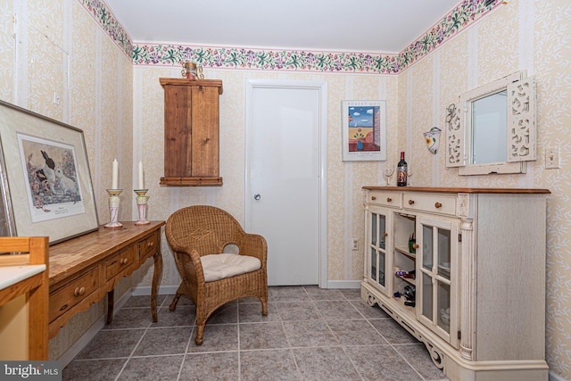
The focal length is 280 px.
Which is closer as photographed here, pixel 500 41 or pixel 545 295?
pixel 545 295

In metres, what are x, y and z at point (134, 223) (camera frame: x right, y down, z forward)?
(-1.18, 0.26, 2.22)

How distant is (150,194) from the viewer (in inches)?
113

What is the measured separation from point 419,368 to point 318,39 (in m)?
2.85

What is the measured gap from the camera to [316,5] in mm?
2250

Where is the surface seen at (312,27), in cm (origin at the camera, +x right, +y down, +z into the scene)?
(25, -149, 258)

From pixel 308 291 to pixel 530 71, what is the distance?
2.49 meters

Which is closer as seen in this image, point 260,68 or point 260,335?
point 260,335

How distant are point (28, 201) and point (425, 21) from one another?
3093 millimetres

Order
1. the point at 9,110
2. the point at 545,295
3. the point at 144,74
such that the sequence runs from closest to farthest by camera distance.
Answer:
the point at 9,110 < the point at 545,295 < the point at 144,74

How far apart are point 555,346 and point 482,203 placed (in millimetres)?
899

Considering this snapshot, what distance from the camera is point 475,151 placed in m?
2.05

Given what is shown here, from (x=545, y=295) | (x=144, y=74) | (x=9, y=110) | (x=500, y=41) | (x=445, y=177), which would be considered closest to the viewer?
(x=9, y=110)

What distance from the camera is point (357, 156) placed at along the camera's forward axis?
10.1 feet

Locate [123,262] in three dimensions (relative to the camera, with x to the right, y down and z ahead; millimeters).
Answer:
(-913, 407, 1597)

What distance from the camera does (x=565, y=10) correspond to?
151 centimetres

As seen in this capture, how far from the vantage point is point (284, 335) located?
2070 millimetres

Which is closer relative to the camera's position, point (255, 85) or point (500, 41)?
point (500, 41)

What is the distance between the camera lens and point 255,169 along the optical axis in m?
3.02

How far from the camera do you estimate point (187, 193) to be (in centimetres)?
290

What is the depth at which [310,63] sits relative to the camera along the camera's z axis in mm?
3039

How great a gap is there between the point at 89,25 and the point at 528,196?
302 centimetres

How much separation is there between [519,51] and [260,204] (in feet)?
7.78
